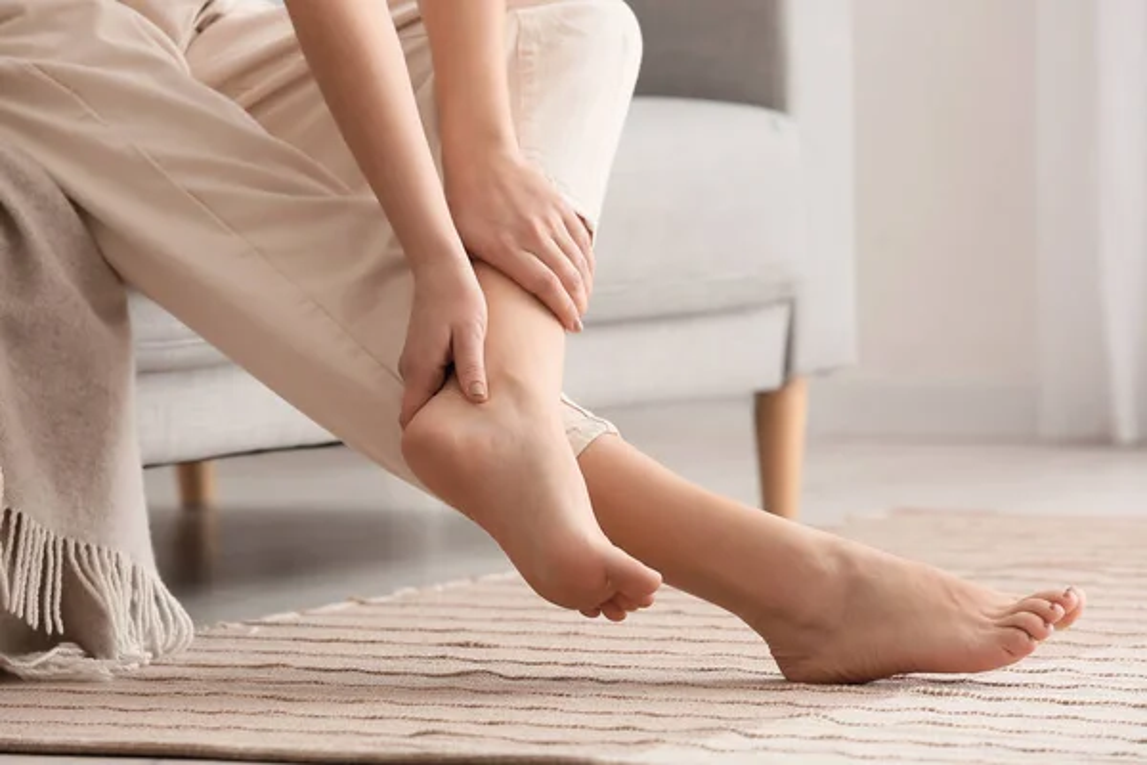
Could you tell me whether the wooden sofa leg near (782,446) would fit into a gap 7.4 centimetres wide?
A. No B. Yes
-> B
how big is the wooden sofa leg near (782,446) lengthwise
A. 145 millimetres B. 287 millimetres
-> A
